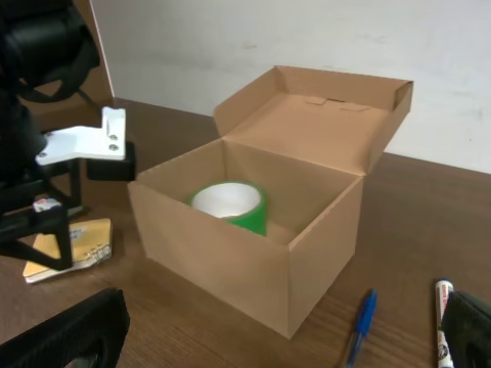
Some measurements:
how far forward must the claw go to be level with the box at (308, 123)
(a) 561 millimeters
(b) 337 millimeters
b

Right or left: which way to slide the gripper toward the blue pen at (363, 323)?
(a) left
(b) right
b

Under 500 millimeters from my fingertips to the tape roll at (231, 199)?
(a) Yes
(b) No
a

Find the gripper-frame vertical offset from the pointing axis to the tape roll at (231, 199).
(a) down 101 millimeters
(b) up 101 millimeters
a

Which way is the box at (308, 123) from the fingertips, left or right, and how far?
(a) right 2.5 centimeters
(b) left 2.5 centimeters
a

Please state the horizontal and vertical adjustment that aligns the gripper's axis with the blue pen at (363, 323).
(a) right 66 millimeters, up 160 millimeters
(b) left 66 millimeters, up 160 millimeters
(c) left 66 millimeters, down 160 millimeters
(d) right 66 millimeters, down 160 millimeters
d

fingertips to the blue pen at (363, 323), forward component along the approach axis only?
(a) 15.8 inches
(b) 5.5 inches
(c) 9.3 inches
b

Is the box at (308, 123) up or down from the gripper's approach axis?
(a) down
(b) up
a

